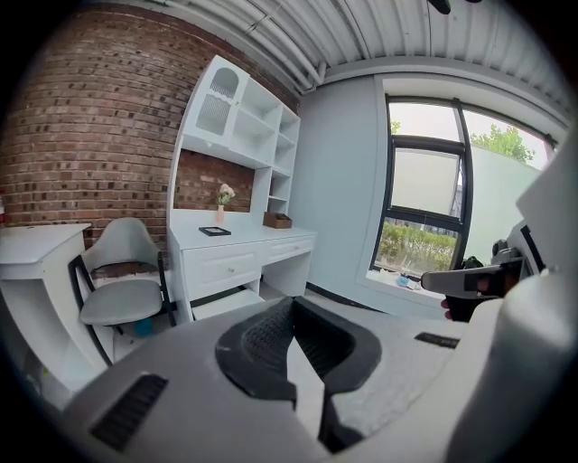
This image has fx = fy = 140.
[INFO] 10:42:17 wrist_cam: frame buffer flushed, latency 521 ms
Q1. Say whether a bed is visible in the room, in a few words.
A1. No, there isn't one.

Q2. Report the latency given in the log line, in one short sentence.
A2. The logged latency is 521 ms.

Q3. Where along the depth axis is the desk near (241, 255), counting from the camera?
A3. 0.610 meters

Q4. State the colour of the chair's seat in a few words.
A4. Light grey

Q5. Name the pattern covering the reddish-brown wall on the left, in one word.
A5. Brick

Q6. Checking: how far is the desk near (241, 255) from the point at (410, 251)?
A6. 1.609 meters

